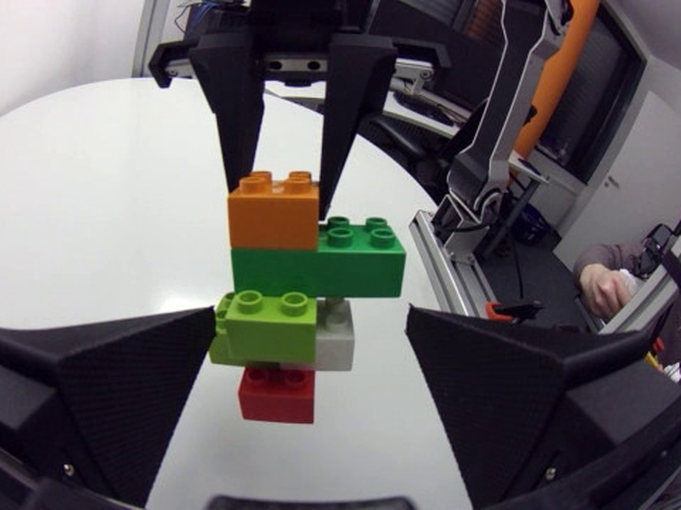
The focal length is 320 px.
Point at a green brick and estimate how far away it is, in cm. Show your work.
Position in the image: (271, 323)
Edge pixels: (224, 325), (315, 328)
Span in pixels = √((315 − 224)² + (328 − 325)²) = 91 px
Physical span ≈ 3.1 cm
Depth = focal length × physical span / span in pixels = 320 × 3.1 / 91 = 10.9 cm
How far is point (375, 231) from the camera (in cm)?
11.8
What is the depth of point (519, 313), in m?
0.358
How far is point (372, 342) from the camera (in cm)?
33.0
